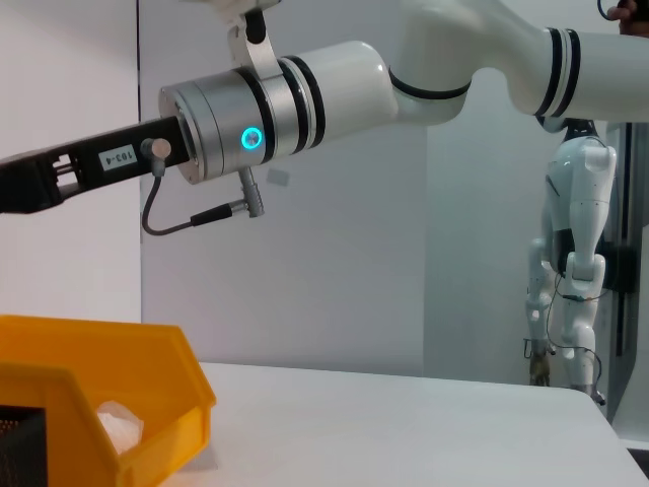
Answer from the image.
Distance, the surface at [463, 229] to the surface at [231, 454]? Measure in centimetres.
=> 227.0 centimetres
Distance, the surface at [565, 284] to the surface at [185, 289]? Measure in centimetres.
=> 128.5 centimetres
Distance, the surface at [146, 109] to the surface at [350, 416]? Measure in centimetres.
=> 50.9 centimetres
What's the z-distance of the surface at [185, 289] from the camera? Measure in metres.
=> 0.871 metres
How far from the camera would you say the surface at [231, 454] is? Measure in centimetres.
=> 55.7 centimetres
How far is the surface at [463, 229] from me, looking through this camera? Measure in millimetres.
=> 2696 millimetres
